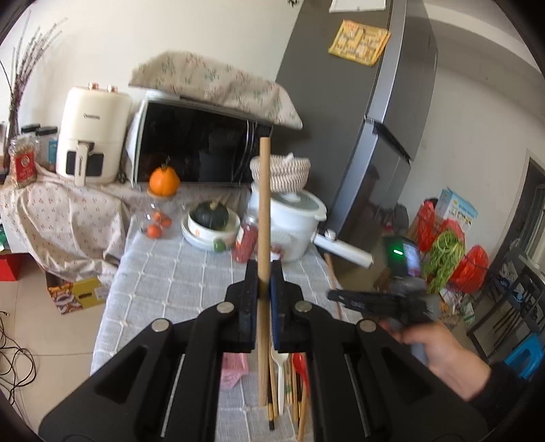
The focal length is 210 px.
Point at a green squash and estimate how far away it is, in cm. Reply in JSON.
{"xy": [211, 214], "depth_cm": 55.2}
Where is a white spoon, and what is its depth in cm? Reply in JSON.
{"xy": [279, 358], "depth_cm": 32.4}
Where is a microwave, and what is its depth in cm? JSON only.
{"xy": [208, 143], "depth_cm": 60.5}
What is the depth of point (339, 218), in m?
0.74
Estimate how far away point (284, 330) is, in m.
0.07
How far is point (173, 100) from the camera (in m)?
0.46
